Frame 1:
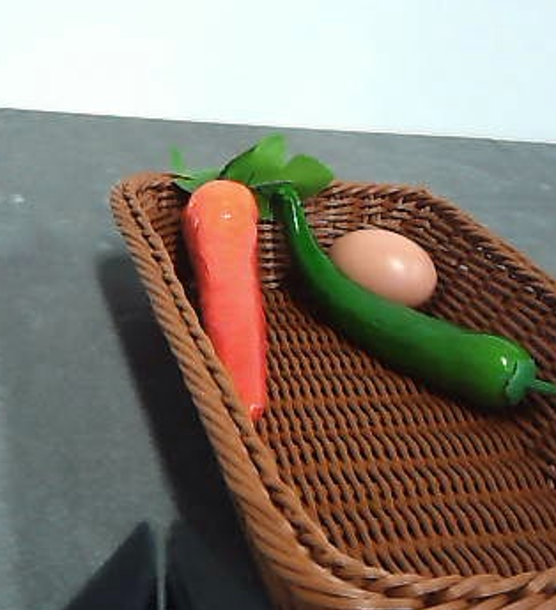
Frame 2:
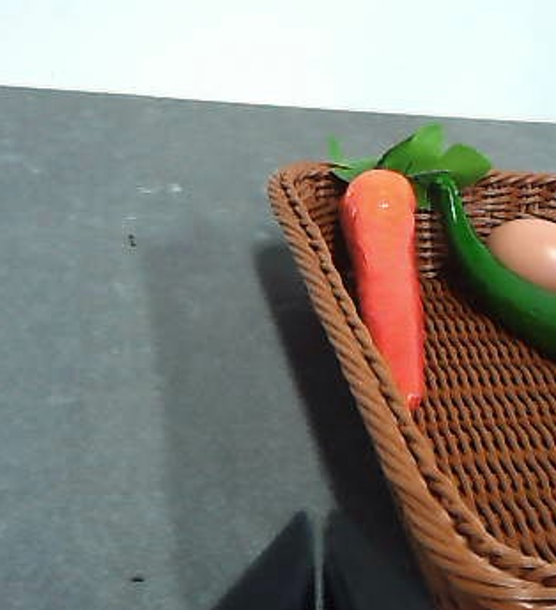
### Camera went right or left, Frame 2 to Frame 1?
right

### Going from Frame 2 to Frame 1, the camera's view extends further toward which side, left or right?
right

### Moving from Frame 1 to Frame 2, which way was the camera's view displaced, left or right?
left

